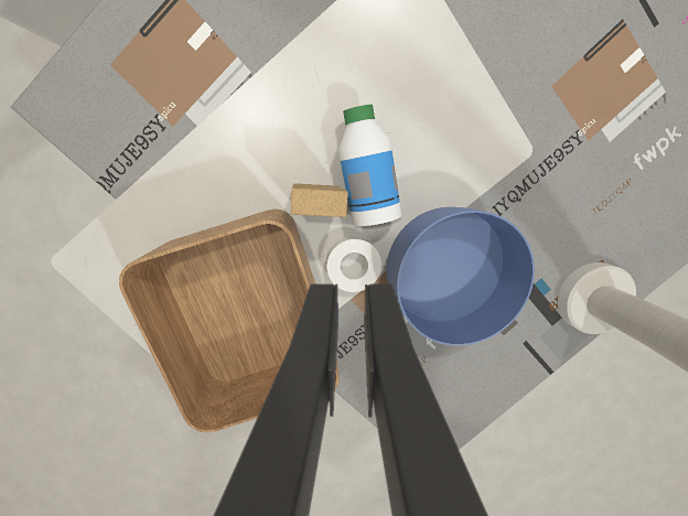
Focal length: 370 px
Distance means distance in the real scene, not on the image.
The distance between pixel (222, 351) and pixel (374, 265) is 211 millimetres.
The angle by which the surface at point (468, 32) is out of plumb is 89 deg.
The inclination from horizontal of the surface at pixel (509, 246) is 87 deg.
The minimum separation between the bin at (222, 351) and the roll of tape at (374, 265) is 18 millimetres.
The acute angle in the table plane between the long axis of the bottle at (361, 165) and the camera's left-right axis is 79 deg.
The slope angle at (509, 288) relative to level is 88 deg.
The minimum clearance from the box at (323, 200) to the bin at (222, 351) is 12 millimetres.
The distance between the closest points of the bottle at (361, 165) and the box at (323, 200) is 5 millimetres.
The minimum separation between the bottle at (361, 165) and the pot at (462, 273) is 19 millimetres.
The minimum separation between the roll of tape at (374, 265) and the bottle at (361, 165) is 18 millimetres.
